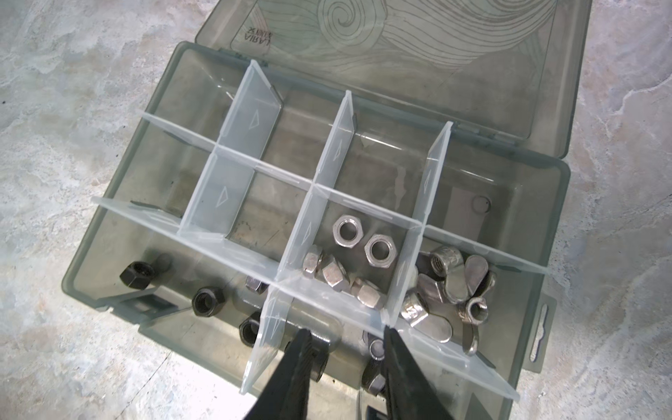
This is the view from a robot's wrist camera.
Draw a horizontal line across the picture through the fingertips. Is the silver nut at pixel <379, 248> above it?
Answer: yes
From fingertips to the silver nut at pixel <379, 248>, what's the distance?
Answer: ~0.106 metres
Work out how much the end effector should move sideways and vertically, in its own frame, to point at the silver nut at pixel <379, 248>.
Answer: 0.030 metres to the right, 0.029 metres down
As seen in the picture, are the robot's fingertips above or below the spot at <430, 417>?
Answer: above
